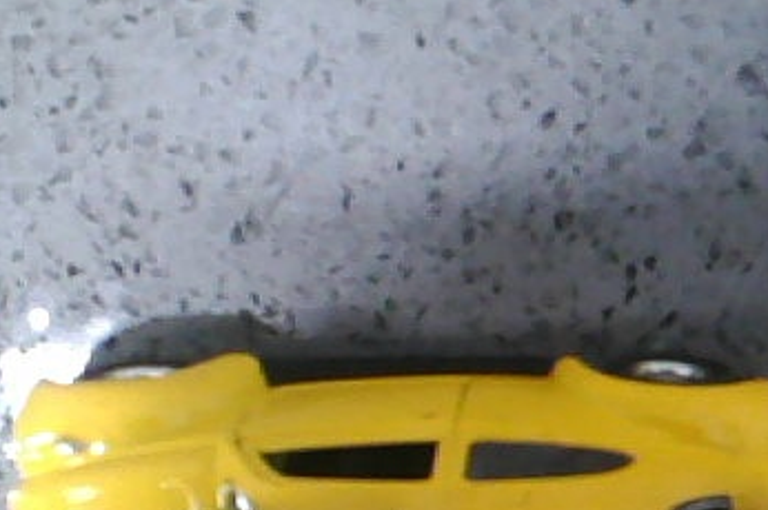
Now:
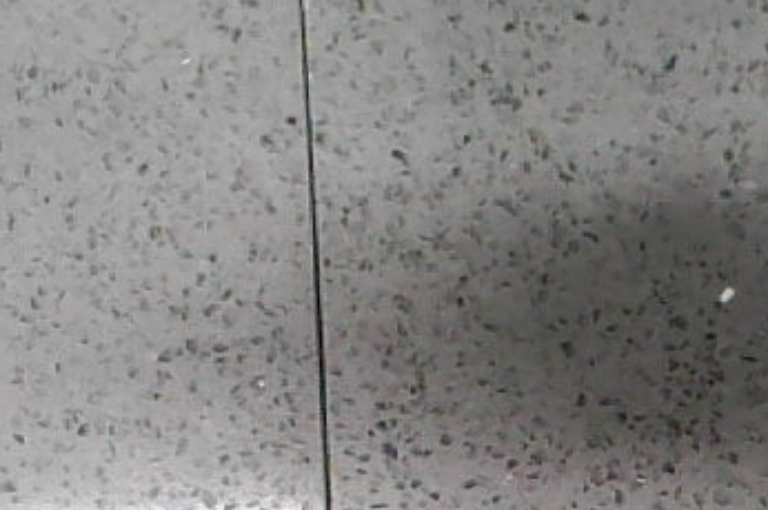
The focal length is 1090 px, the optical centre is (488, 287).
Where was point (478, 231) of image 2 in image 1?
out of view
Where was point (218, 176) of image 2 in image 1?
[668, 132]
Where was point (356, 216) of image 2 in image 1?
out of view
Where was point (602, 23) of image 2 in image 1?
out of view
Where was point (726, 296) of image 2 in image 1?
out of view
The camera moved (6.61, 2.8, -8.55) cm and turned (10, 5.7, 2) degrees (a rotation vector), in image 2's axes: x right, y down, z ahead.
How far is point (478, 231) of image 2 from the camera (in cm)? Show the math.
Same point in image 1: out of view, so can't triangulate
Depth ≈ 23.6 cm
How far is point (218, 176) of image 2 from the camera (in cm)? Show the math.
Same point in image 1: (668, 132)
Lens distortion: small
Corrected for the turn = (668, 132) rotated by (-10, -5.7, -2) degrees = (555, 320)
Disparity in x = 555 − 218 = 337 px
Pixels from centre = 555 − 488 = 67 px
Depth = (focal length × move right − pixels from centre × move ahead) ÷ disparity = (1090 × 6.61 − 67 × (-8.55)) ÷ 337 = (7204.9 − (-572.85)) ÷ 337 = 7777.75 ÷ 337 = 23.1 cm
